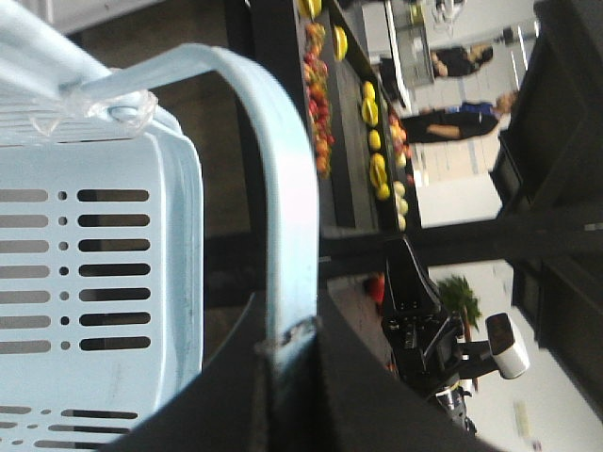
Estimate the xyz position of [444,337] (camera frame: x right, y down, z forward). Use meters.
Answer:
(0.136, 0.116, 0.414)

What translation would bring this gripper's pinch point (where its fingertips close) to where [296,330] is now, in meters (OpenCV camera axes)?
(0.001, -0.007, -0.032)

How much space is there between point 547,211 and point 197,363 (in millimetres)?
785

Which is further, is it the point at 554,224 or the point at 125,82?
the point at 554,224

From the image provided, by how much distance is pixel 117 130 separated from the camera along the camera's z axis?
24.9 cm

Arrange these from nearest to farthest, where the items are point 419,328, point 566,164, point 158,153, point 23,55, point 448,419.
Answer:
point 448,419 → point 23,55 → point 158,153 → point 419,328 → point 566,164

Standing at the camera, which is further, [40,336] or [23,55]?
[40,336]

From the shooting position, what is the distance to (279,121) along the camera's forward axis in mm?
94

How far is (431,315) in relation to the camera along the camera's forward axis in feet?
1.39

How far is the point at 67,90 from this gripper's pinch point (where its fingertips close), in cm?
13.2

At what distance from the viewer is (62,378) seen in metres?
0.32

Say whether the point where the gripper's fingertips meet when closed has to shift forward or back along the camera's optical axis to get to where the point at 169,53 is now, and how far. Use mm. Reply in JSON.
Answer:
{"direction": "forward", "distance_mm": 24}

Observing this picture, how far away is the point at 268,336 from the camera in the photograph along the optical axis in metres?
0.09

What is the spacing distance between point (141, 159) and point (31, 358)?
15.4cm

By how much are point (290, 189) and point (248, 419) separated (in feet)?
0.14

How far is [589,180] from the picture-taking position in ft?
2.75

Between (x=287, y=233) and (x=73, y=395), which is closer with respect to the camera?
(x=287, y=233)

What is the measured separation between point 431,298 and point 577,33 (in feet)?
1.83

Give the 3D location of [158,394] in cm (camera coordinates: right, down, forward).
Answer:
(-8.4, 12.0, 30.0)

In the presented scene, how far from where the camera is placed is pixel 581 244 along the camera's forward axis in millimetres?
829

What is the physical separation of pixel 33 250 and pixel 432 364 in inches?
12.86

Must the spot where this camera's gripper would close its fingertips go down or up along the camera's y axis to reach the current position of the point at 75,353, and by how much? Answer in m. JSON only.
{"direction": "down", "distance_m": 0.070}

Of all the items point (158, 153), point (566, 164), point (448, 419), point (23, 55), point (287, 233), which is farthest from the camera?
point (566, 164)

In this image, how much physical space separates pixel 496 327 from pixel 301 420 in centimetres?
42.3

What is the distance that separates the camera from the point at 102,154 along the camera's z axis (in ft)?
1.02

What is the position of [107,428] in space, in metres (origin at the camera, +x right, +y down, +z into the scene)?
(-0.117, 0.143, 0.302)

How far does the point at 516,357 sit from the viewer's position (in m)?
0.41
